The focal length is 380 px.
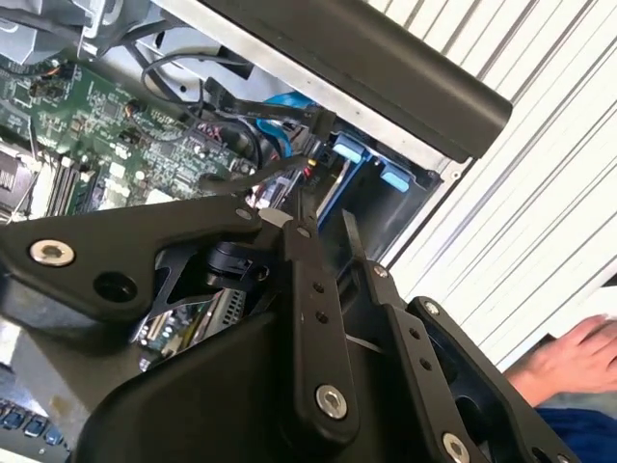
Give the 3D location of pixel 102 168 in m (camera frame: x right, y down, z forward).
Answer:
(-0.199, -0.060, 0.368)

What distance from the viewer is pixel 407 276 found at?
42.0cm

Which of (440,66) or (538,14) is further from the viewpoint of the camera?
(538,14)

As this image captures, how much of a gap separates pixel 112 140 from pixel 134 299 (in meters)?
0.339

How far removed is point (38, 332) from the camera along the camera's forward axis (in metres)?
0.064

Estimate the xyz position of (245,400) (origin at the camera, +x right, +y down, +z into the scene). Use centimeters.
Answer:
(-1.1, 3.0, 6.6)

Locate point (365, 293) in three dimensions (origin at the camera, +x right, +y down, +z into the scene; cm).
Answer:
(1.8, 2.0, 11.8)

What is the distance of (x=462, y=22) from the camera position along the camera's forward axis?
0.304m

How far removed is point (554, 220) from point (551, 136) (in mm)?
86

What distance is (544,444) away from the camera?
8.2cm

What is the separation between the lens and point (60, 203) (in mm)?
370

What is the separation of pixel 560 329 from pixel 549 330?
0.453ft

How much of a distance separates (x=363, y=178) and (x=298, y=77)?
9.3cm

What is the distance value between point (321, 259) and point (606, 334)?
59.5 centimetres

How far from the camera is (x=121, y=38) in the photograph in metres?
0.223

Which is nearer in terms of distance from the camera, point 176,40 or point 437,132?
point 437,132

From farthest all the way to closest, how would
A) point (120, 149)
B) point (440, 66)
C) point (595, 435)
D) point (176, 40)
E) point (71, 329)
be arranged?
point (595, 435) → point (120, 149) → point (176, 40) → point (440, 66) → point (71, 329)

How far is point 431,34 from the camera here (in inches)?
12.16

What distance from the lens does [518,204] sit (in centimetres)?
37.1

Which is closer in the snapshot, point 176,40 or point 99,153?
point 176,40

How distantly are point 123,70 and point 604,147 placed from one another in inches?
17.16

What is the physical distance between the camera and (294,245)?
114 mm

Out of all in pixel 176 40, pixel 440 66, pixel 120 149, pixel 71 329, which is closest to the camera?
pixel 71 329
